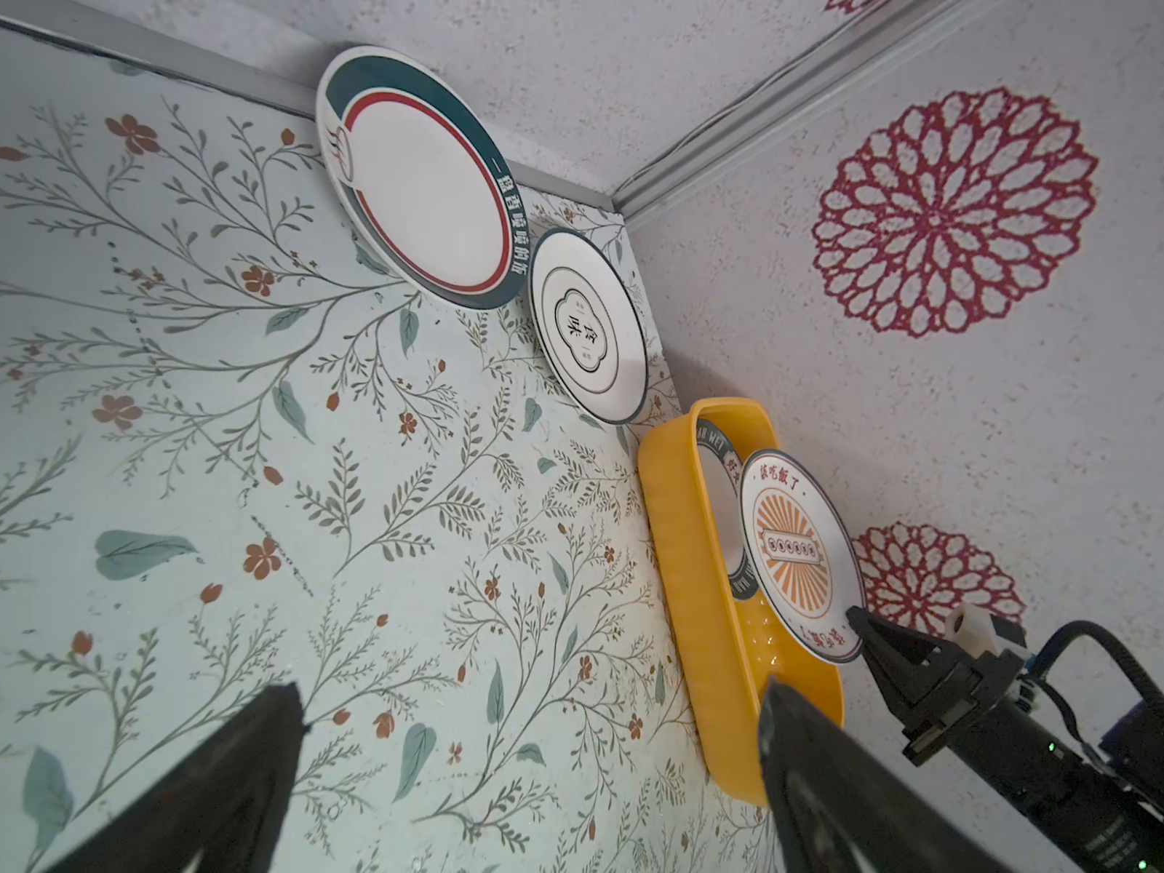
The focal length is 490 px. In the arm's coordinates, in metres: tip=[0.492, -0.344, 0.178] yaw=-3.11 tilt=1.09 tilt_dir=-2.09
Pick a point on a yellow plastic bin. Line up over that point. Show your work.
Yellow plastic bin: at (737, 644)
Where the gripper would land: (232, 682)
Error right in the image ~ 0.357 m
Error up in the image ~ 0.011 m
Image right, in the arm's axes = (cos(yaw), sin(yaw)) = (cos(-3.11), sin(-3.11)) = (-1.000, -0.032)
Image up, in the arm's axes = (-sin(yaw), cos(yaw)) = (0.032, -1.000)
Move = error right * image right + error up * image up = 0.357 * (-1.000, -0.032) + 0.011 * (0.032, -1.000) = (-0.357, -0.022) m
New position = tip + move = (0.492, -0.344) + (-0.357, -0.022) = (0.135, -0.366) m
Length of the move = sqrt((-0.357)**2 + (-0.022)**2) = 0.358 m
Lined up before moving (within 0.02 m)? 0.358 >= 0.02, so no
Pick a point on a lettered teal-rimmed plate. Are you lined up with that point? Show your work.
Lettered teal-rimmed plate: at (417, 165)
Where the gripper would land: (232, 682)
Error right in the image ~ 0.054 m
Error up in the image ~ 0.315 m
Image right, in the arm's axes = (cos(yaw), sin(yaw)) = (cos(-3.11), sin(-3.11)) = (-1.000, -0.032)
Image up, in the arm's axes = (-sin(yaw), cos(yaw)) = (0.032, -1.000)
Move = error right * image right + error up * image up = 0.054 * (-1.000, -0.032) + 0.315 * (0.032, -1.000) = (-0.044, -0.317) m
New position = tip + move = (0.492, -0.344) + (-0.044, -0.317) = (0.448, -0.661) m
Length of the move = sqrt((-0.044)**2 + (-0.317)**2) = 0.320 m
Lined up (within 0.02 m)? 0.320 >= 0.02, so no
